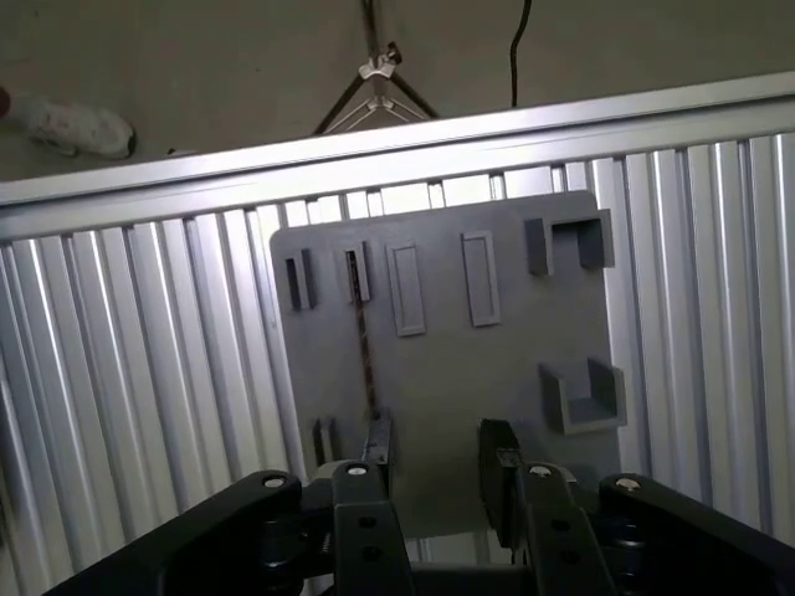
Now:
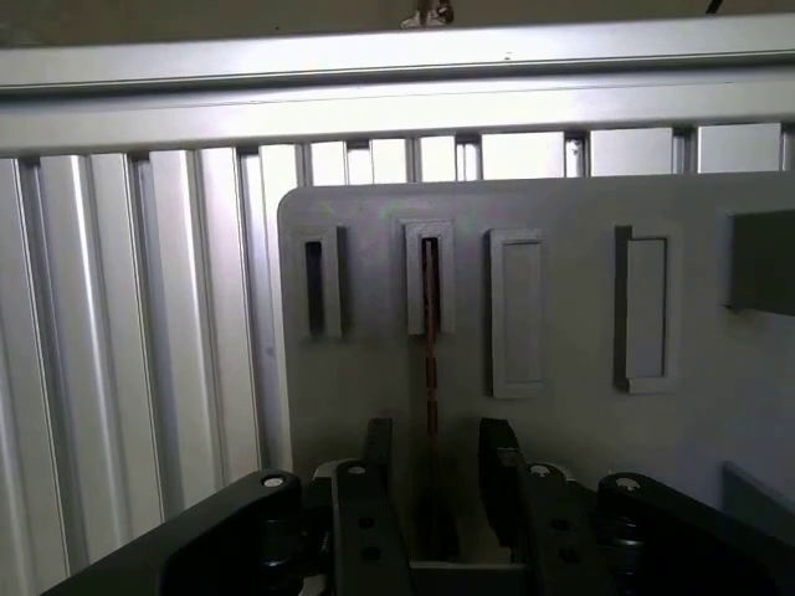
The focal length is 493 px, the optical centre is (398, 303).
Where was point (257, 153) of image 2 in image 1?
[254, 212]
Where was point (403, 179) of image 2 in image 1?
[338, 218]
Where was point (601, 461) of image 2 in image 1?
[469, 368]
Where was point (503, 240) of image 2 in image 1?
[393, 248]
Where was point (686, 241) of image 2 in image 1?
[500, 237]
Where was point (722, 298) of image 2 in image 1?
[526, 267]
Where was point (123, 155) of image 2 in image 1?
[179, 219]
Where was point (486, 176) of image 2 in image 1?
[385, 212]
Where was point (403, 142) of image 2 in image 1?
[336, 198]
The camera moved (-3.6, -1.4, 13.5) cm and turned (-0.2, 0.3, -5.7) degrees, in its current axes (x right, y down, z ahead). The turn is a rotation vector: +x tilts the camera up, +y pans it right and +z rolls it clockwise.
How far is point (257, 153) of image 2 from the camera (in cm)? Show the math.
Match in image 1: (254, 212)
Lens distortion: small
Without the rotation = (254, 212) rotated by (0.2, -0.3, 5.7) degrees = (261, 196)
Shift in y = 196 - 153 = 43 px
Pixels from centre = 196 - 303 = -107 px
Depth = (focal length × move down - pixels from centre × move ahead) / shift = (493 × (-1.4) - (-107) × 13.5) / 43 = (-690.2 - (-1444.5)) / 43 = 754.3 / 43 = 17.5 cm
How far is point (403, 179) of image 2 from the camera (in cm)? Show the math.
Match in image 1: (338, 218)
Lens distortion: small
Without the rotation = (338, 218) rotated by (0.2, -0.3, 5.7) degrees = (344, 211)
Shift in x = 344 - 403 = -59 px
Pixels from centre = 344 - 398 = -54 px
Depth = (focal length × move right - pixels from centre × move ahead) / shift = (493 × (-3.6) - (-54) × 13.5) / (-59) = (-1774.8 - (-729)) / (-59) = -1045.8 / (-59) = 17.7 cm
